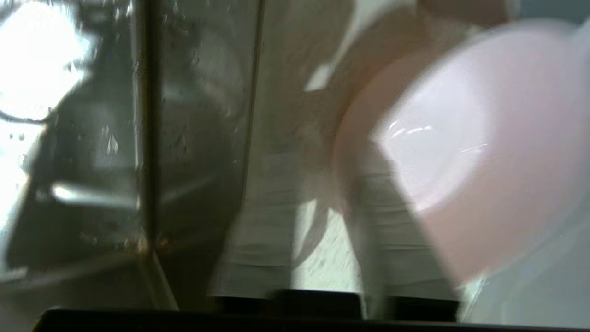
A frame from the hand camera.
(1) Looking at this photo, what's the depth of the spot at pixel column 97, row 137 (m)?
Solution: 0.281 metres
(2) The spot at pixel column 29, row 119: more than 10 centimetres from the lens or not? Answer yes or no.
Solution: yes
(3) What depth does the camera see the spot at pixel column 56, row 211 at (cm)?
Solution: 28.4 centimetres
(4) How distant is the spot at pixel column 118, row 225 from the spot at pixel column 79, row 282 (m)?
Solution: 0.069 metres
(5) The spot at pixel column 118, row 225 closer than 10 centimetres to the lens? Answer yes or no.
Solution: no
